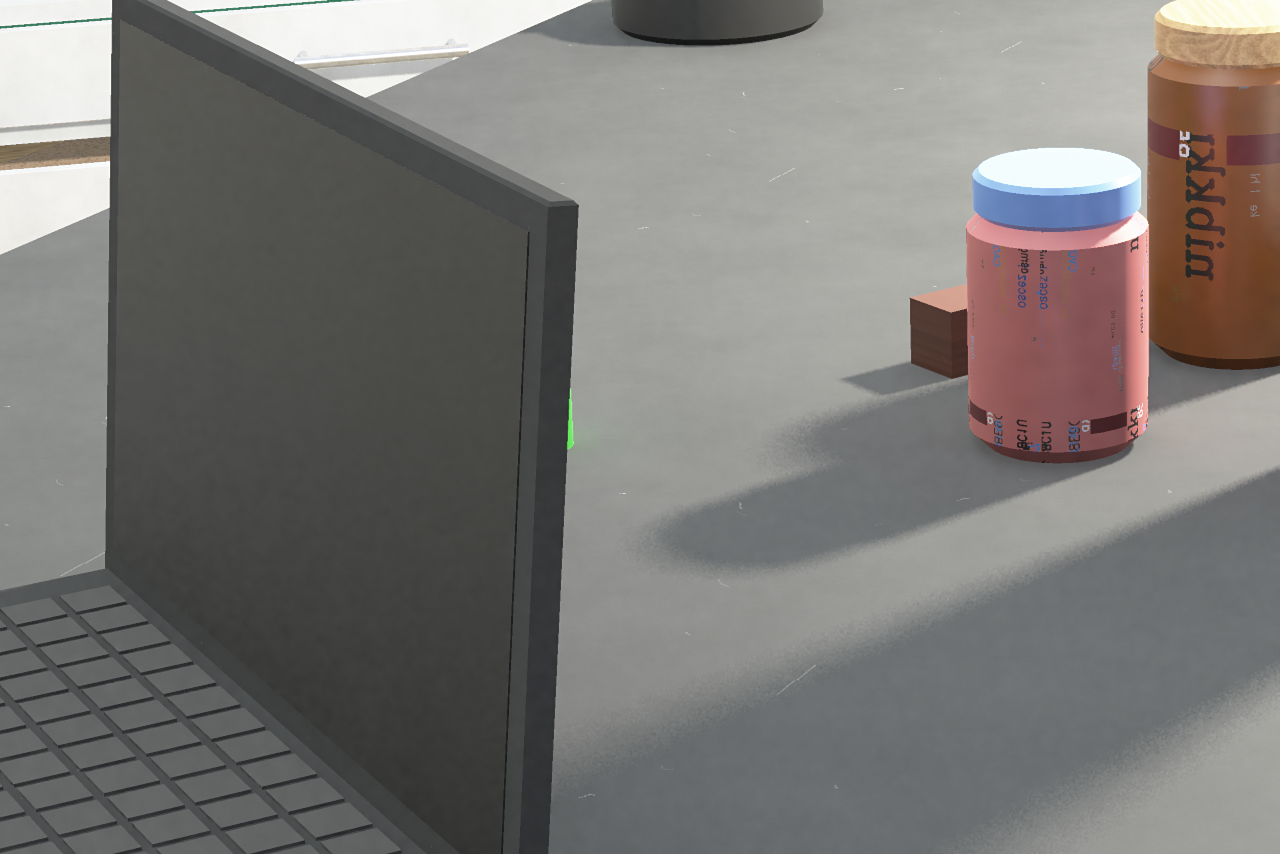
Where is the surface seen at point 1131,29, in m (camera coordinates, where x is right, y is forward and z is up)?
(0.244, 1.883, 0.198)

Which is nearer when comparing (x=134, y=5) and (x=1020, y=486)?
(x=134, y=5)

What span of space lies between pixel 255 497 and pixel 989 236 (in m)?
0.309

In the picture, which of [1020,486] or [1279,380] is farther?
[1279,380]

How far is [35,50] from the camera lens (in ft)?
10.163

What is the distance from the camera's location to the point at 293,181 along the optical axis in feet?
3.333

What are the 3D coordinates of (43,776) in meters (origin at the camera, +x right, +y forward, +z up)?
(-0.162, 1.028, -0.095)

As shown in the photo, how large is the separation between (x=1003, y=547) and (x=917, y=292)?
28.4 centimetres

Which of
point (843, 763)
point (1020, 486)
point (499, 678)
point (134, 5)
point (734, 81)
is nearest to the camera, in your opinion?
point (499, 678)

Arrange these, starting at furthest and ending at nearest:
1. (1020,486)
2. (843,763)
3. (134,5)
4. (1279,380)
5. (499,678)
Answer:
(1279,380) → (1020,486) → (134,5) → (843,763) → (499,678)

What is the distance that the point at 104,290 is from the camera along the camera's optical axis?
1.519 metres

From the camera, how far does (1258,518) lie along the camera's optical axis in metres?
1.216

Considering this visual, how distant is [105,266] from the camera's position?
1.553 meters

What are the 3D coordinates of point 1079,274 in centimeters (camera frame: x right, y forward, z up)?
(14.5, 124.7, 5.0)

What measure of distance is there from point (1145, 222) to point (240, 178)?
1.163ft

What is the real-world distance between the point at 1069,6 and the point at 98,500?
0.808 metres

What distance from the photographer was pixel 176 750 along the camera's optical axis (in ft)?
3.425

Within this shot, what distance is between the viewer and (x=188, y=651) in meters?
1.113

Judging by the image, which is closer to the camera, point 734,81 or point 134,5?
point 134,5

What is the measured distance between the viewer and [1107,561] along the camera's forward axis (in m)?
1.185

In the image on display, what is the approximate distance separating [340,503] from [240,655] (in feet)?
0.314

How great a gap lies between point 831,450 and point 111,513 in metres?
0.261

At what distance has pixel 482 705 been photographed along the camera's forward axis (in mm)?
933
